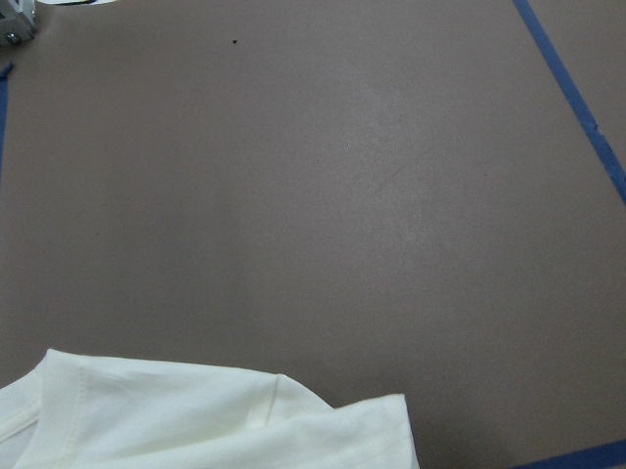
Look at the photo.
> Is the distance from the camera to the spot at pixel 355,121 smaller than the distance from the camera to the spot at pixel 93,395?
no
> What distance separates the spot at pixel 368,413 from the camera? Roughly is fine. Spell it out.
eight inches
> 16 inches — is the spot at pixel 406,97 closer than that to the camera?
yes
